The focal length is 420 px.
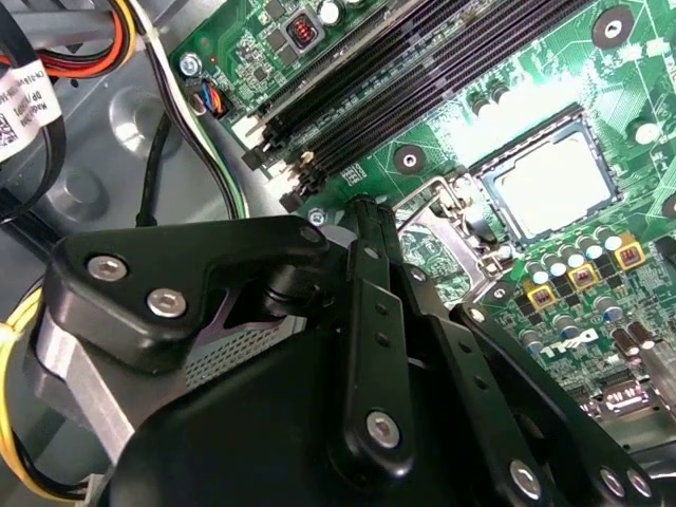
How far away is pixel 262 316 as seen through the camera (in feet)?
0.355

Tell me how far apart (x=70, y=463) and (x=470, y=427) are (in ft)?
0.522

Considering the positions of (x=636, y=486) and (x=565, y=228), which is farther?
(x=565, y=228)

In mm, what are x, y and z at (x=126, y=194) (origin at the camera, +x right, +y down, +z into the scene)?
(-96, -26, 188)

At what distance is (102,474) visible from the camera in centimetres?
15.6

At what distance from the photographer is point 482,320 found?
0.120 meters

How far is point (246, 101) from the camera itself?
15.2 cm

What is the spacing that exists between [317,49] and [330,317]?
91 millimetres

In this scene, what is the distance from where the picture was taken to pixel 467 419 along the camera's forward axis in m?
0.074

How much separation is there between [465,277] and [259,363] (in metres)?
0.133

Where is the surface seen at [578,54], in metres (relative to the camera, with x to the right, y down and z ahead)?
(0.080, -0.065, 0.137)

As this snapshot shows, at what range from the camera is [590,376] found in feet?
0.692

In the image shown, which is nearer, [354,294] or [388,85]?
[354,294]

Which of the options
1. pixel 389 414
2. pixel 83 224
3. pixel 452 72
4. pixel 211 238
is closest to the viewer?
pixel 389 414

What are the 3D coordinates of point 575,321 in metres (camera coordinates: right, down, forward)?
(0.111, 0.033, 0.193)

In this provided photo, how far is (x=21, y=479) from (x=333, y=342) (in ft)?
0.413

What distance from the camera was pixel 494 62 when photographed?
0.137 metres

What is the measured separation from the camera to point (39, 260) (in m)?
0.187

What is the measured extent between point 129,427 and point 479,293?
6.08 inches

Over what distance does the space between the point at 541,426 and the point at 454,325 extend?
0.096 ft

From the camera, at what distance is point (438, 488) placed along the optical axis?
0.066 metres

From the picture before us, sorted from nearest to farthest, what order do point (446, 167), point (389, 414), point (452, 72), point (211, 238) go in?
point (389, 414) → point (211, 238) → point (452, 72) → point (446, 167)

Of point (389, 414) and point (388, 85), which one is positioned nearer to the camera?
point (389, 414)
